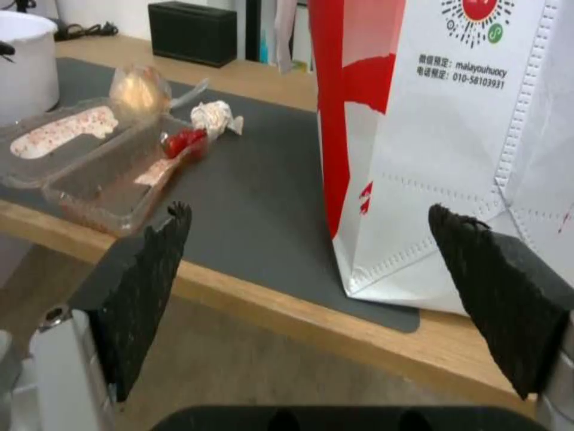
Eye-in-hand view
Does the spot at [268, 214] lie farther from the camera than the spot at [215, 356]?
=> Nope
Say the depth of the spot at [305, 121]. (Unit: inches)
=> 22.4
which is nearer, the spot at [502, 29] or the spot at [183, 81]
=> spot at [502, 29]
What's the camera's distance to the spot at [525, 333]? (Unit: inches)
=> 3.1
